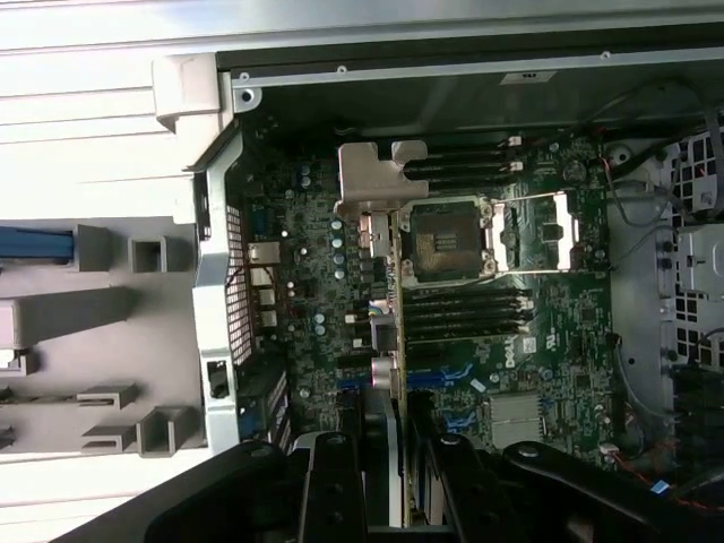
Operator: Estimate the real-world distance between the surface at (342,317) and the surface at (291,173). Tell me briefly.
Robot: Just about 12.9 cm.
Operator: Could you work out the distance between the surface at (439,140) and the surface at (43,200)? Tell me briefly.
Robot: ~35.0 cm
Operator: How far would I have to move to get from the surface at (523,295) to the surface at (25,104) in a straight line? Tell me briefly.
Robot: Somewhere around 46.3 cm.
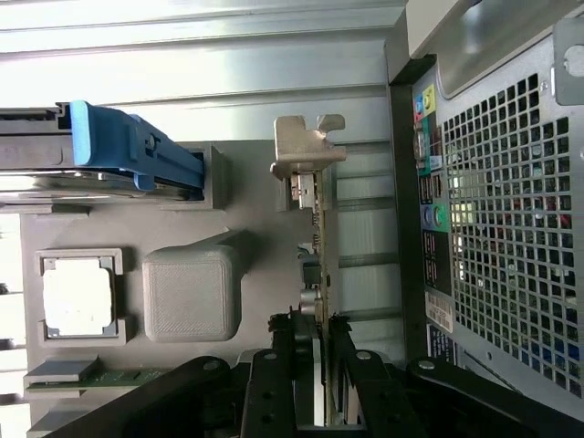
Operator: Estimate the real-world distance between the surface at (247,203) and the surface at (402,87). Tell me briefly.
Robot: Just about 12.8 cm.
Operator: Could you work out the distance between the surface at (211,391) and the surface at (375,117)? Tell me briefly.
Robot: ~21.1 cm
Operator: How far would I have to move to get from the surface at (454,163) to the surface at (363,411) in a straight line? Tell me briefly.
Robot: Somewhere around 14.7 cm.
